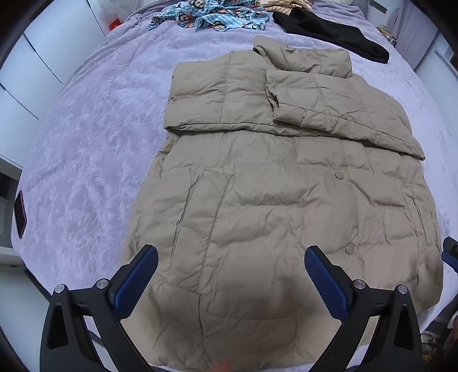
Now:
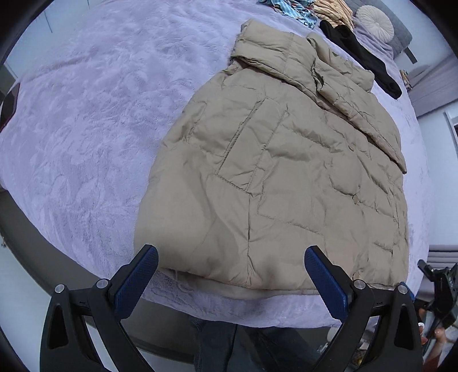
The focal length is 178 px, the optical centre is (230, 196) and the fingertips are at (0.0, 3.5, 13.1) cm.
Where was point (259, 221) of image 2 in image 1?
[210, 321]
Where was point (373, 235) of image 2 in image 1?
[385, 276]
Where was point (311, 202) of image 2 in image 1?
[272, 287]
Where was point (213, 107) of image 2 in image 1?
[146, 217]
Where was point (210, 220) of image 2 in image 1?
[159, 329]
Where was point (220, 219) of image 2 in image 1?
[172, 324]
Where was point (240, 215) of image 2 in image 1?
[190, 317]
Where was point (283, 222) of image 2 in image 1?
[236, 318]
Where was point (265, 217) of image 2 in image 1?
[215, 316]
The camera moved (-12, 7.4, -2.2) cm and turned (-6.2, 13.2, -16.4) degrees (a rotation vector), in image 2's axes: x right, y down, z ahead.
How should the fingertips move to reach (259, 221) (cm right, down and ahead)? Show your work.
Match in image 1: (210, 321)
Lens distortion: too large to triangulate
Depth by eye ≈ 17.6 cm
Right of the camera ≈ 3.0 cm
Down from the camera ≈ 2.6 cm
Offset = (right, down, depth) − fingertips = (3.0, 2.6, 17.6) − (0.0, 3.5, 13.1) = (3.0, -0.9, 4.5) cm
Between the fingers? no
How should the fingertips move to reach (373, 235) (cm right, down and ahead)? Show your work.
Match in image 1: (385, 276)
Lens distortion: too large to triangulate
Depth by eye ≈ 22.4 cm
Right of the camera ≈ 24.5 cm
Down from the camera ≈ 6.7 cm
Offset = (right, down, depth) − fingertips = (24.5, 6.7, 22.4) − (0.0, 3.5, 13.1) = (24.5, 3.2, 9.3) cm
Between the fingers? no
